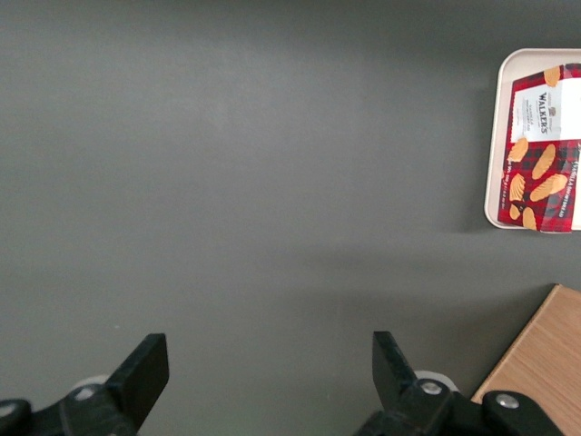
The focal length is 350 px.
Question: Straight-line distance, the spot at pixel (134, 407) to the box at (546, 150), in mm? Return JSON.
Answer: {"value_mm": 549}

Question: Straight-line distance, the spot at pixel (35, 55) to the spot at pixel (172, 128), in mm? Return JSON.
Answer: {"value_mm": 231}

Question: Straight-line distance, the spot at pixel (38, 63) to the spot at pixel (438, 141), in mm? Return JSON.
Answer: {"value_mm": 626}

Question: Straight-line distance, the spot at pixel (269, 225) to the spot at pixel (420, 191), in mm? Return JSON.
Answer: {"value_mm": 246}

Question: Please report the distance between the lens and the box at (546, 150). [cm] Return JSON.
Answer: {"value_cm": 46.8}

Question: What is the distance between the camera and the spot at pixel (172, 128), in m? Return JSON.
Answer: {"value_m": 0.548}

